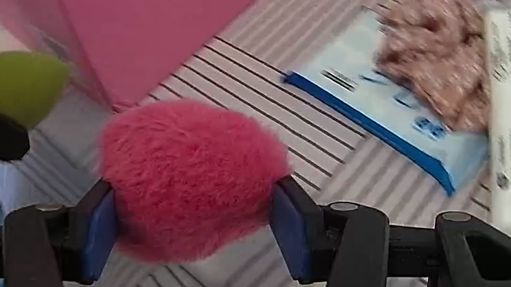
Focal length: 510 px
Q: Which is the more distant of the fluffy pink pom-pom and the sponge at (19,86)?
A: sponge
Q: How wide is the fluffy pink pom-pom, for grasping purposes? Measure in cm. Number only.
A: 4.8
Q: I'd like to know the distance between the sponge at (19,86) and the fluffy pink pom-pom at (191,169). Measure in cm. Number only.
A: 11.1
